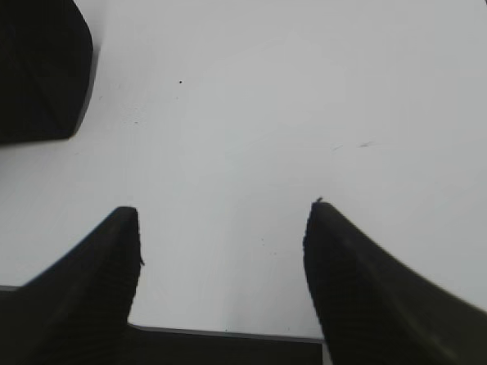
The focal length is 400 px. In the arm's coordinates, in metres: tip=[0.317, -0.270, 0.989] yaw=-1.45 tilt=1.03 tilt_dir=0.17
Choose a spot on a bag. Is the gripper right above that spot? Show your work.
Bag: at (20, 63)
Spot straight below the gripper: (243, 352)
Offset right in the picture ≈ -0.181 m
Offset up in the picture ≈ 0.219 m
Picture right, in the arm's axes = (cos(yaw), sin(yaw)) = (cos(-1.45), sin(-1.45)) = (0.121, -0.993)
Picture up, in the arm's axes = (-sin(yaw), cos(yaw)) = (0.993, 0.121)
Move = offset right × picture right + offset up × picture up = -0.181 × (0.121, -0.993) + 0.219 × (0.993, 0.121) = (0.196, 0.206) m
New position = tip + move = (0.317, -0.270) + (0.196, 0.206) = (0.513, -0.064) m
Distance to move = √(0.196² + 0.206²) = 0.284 m
Lined up (within 0.02 m)? 0.284 ≥ 0.02, so no
